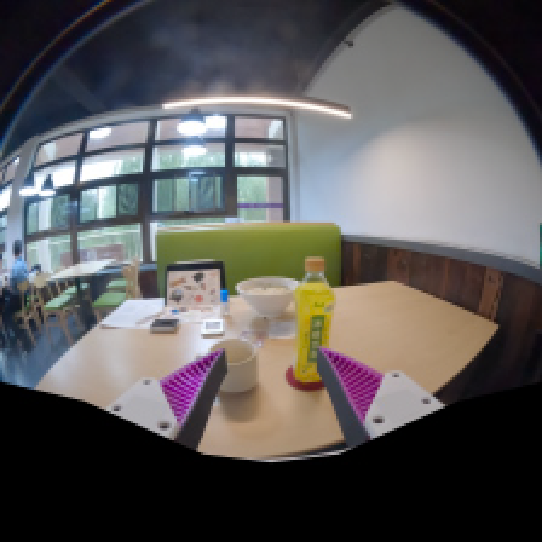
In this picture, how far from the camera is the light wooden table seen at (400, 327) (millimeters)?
530 mm.
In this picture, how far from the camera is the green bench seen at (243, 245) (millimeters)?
1444 mm.
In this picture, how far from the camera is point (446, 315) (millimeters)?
548 mm.
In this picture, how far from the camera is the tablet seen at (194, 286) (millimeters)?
794 mm.
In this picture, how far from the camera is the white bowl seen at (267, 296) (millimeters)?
592 mm.
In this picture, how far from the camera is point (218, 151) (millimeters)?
2775 mm.
